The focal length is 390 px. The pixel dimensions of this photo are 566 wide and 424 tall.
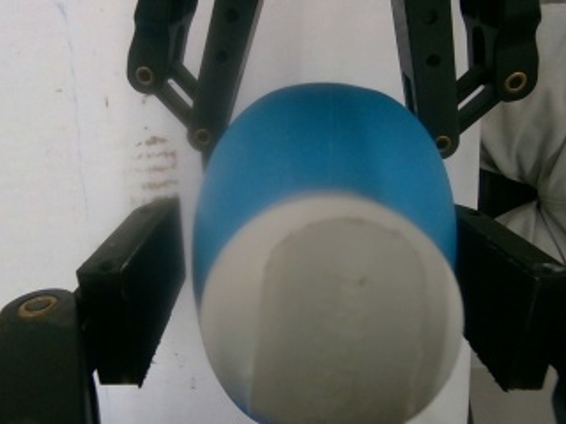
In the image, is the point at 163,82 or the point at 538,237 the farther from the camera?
the point at 538,237

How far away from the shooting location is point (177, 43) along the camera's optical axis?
0.105 m

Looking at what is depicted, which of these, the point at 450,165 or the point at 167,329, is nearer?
the point at 450,165

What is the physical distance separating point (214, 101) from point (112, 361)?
2.80 inches

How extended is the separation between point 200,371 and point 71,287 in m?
0.127

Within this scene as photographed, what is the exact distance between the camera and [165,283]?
0.289 feet

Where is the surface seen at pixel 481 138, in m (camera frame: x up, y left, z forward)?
(0.080, -0.217, 0.428)

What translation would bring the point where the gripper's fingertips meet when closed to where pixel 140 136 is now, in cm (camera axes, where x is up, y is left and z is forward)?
(6.5, 11.3, 17.5)

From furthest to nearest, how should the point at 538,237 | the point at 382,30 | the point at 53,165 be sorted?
the point at 538,237 → the point at 53,165 → the point at 382,30

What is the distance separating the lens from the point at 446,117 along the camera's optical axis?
0.106 metres

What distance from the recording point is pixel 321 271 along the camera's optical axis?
0.054 meters

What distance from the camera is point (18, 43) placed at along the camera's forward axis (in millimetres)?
282

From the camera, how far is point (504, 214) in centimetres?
48.4

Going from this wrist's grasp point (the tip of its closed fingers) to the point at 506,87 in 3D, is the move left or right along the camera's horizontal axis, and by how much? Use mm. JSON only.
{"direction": "right", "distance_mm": 53}

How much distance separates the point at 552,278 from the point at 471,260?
0.057 feet

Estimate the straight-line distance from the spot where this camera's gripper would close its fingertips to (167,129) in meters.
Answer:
0.208

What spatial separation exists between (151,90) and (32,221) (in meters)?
0.261

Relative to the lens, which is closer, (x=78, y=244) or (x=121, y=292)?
(x=121, y=292)

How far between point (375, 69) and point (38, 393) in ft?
0.909

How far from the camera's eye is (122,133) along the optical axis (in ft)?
0.948

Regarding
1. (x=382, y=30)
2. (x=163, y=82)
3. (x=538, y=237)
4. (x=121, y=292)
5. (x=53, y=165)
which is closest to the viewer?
(x=121, y=292)

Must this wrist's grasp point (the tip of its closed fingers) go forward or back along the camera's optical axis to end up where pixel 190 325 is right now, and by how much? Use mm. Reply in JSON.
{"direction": "forward", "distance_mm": 193}

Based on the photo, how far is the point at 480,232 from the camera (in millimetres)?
81

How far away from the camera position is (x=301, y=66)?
0.277m

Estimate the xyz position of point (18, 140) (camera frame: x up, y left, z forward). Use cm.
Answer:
(5.7, 21.0, 29.3)

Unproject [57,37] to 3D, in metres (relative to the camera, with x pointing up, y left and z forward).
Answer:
(0.132, 0.171, 0.281)

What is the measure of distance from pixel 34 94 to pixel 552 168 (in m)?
0.502
